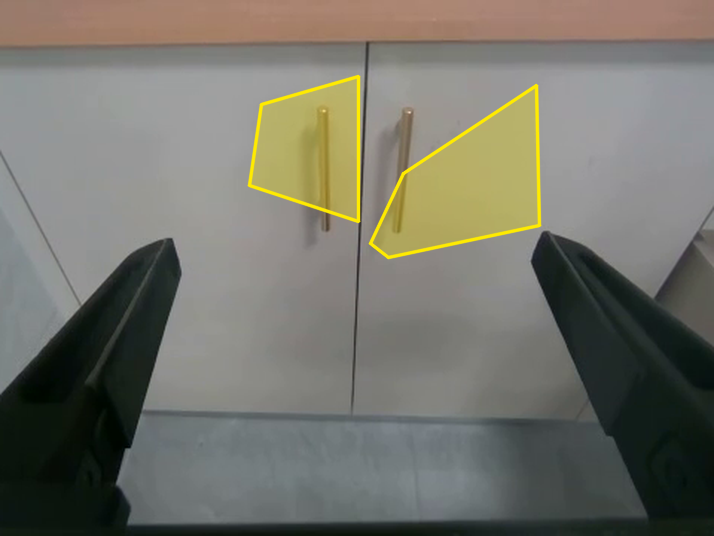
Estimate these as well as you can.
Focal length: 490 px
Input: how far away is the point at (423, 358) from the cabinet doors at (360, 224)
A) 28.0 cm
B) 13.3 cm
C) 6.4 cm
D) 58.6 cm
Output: A) 28.0 cm
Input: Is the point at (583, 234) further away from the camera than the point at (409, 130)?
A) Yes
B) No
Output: A) Yes
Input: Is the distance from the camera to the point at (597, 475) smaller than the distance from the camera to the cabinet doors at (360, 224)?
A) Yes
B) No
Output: B) No
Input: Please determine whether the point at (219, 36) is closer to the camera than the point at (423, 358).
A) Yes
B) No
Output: A) Yes
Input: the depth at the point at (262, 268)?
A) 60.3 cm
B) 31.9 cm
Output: A) 60.3 cm
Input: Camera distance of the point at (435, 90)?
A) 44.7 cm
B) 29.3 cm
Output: A) 44.7 cm
